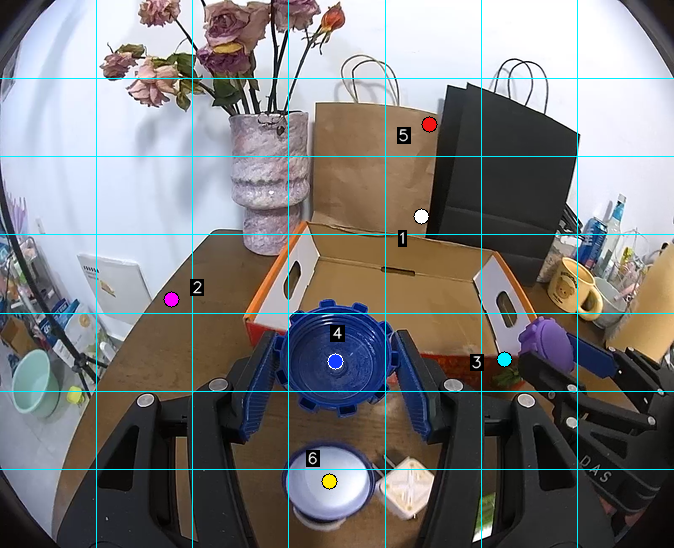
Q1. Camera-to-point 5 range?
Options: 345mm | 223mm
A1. 345mm

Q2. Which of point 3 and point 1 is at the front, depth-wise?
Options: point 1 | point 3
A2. point 3

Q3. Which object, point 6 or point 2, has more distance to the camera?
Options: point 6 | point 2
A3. point 2

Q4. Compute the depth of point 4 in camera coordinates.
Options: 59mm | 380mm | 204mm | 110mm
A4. 110mm

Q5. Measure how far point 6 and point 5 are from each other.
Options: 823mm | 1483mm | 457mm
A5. 457mm

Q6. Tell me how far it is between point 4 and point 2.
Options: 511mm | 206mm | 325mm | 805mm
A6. 325mm

